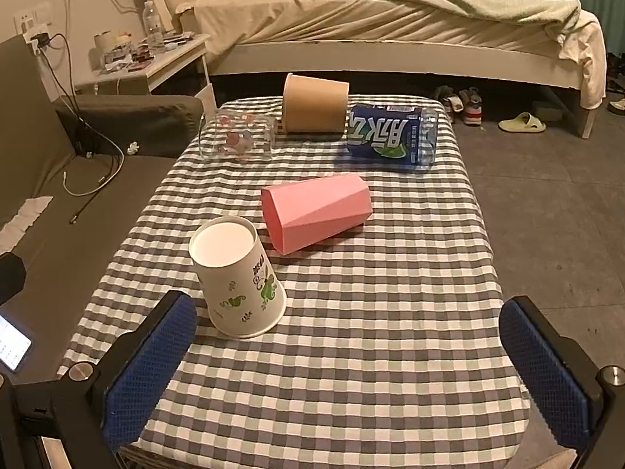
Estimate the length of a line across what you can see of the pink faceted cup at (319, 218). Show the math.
Physical size ~ 5.8 cm
Edges: (312, 179), (323, 240)
Size in pixels = sqrt((323 - 312)**2 + (240 - 179)**2) = 62 px
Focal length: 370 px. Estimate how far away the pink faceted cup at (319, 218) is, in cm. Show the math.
Depth = focal length * physical size / size in pixels = 370 * 5.8 / 62 = 34.6 cm
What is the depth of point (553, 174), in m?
1.307
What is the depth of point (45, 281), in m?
0.543
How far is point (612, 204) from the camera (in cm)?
114.4
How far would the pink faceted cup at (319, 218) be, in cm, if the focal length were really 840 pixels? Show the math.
Depth = focal length * physical size / size in pixels = 840 * 5.8 / 62 = 78.6 cm
